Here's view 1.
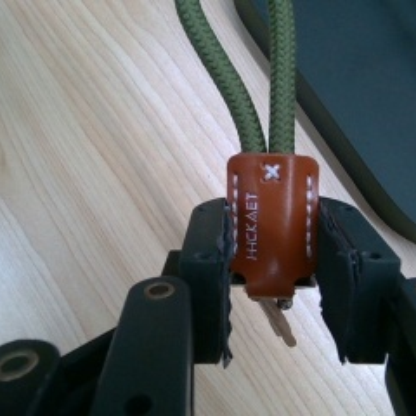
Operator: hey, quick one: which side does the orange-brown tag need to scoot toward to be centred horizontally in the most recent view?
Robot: left
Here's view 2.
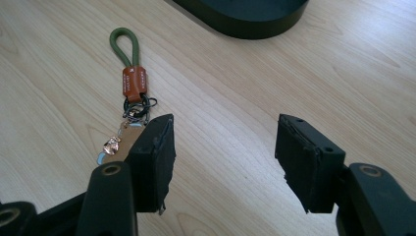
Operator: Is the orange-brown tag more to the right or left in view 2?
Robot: left
